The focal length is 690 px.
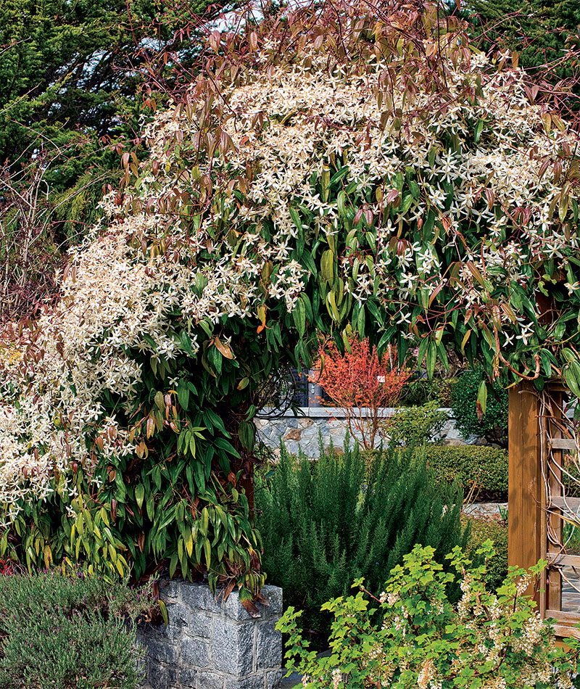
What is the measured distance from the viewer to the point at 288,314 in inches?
116

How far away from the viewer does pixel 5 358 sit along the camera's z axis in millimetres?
3770

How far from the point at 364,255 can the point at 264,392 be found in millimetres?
1389

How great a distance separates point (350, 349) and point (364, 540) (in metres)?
1.78

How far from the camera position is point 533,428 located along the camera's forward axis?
2.84 meters

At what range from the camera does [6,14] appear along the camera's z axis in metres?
10.8

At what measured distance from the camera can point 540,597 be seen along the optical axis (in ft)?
9.27

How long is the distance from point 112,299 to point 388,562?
228cm

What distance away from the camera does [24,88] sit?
11523mm

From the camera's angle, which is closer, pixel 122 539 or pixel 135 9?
pixel 122 539

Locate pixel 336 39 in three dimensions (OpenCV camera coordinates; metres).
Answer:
(0.19, -1.28, 2.89)

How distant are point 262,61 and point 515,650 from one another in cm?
260

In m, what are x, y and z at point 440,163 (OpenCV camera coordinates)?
(0.57, -0.68, 2.61)

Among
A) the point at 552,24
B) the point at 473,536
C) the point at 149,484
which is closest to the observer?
the point at 149,484

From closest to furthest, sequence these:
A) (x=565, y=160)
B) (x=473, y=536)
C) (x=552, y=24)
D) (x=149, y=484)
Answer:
(x=565, y=160) → (x=149, y=484) → (x=473, y=536) → (x=552, y=24)

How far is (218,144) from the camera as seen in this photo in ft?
9.46

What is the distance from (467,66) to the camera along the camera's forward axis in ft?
8.61

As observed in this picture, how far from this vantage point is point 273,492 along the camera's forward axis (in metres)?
4.53

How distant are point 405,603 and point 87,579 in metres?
1.54

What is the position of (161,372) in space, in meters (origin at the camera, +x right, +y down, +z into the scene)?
(-0.57, 0.12, 3.07)

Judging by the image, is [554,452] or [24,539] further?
[24,539]

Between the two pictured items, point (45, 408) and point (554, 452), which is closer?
point (554, 452)

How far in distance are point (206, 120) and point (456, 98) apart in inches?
42.3
